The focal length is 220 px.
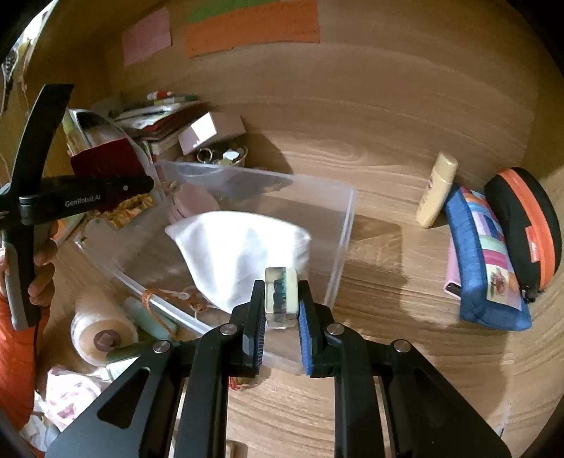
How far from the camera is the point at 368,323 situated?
173 millimetres

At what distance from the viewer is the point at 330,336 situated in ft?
0.237

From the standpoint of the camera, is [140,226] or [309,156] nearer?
[140,226]

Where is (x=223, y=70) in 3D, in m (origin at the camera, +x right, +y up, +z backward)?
(-0.079, 0.238, -0.243)

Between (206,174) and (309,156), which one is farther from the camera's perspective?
(309,156)

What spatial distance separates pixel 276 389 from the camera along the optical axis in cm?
13.9

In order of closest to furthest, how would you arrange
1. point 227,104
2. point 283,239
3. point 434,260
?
point 283,239, point 434,260, point 227,104

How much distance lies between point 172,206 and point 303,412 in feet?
0.732

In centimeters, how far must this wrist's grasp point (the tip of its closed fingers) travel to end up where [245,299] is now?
2.5

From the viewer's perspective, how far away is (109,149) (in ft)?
0.543

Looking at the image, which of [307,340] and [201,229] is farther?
[201,229]

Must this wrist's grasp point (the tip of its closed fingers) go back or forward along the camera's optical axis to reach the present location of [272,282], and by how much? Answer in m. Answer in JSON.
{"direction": "back", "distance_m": 0.024}

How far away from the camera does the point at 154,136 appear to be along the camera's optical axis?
0.786 ft

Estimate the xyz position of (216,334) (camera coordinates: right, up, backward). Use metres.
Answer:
(-0.023, -0.037, -0.072)

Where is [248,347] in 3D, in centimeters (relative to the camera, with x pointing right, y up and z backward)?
(-1.0, -3.9, -6.9)

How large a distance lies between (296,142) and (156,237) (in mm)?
236

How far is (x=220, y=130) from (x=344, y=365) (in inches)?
10.95

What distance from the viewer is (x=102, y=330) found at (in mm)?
122

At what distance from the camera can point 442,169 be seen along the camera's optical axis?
18.7cm

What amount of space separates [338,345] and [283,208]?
179mm

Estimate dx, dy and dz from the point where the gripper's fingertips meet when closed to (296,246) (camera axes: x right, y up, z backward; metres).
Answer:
(0.010, 0.029, -0.001)

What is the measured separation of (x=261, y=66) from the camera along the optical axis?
0.741 ft

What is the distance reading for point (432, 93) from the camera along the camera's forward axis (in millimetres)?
167

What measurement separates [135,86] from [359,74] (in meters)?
0.412

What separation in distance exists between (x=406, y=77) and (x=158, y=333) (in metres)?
0.378

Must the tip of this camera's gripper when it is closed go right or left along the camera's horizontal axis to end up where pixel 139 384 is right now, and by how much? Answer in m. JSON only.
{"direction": "left", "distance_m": 0.046}

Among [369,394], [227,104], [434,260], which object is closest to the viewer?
[369,394]
